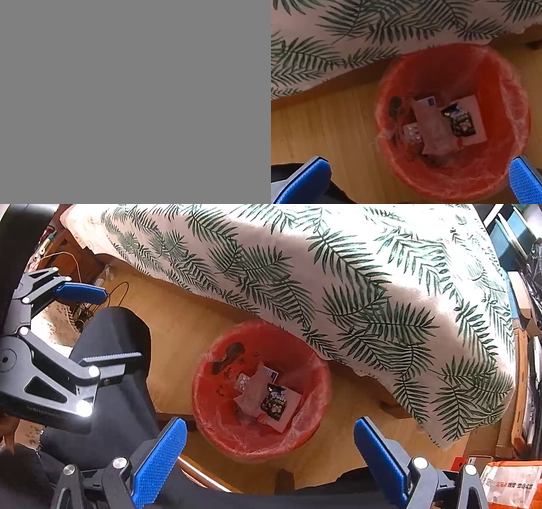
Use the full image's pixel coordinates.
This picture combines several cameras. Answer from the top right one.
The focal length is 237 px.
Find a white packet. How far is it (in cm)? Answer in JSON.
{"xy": [431, 127], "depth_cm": 60.3}
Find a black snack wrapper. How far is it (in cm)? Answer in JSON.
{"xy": [460, 120], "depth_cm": 59.5}
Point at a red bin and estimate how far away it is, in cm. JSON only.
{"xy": [497, 90], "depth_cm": 46.5}
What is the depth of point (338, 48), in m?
0.331
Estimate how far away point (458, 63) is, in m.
0.495
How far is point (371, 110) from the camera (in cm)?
72.6
